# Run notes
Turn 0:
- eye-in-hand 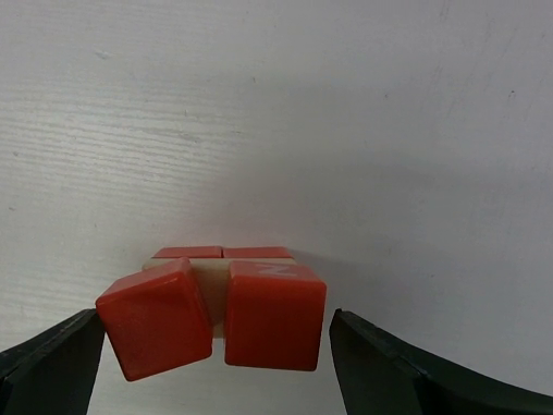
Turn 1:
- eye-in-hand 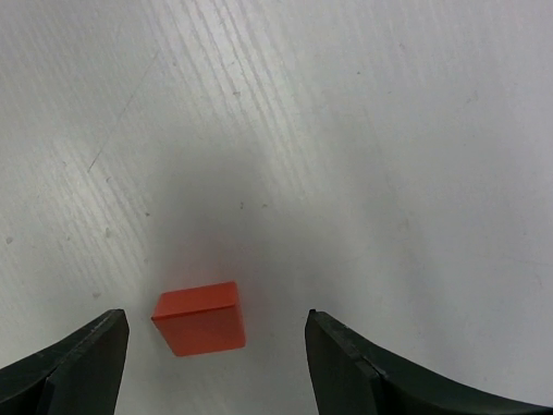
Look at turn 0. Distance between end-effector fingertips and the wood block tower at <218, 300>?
0.011 m
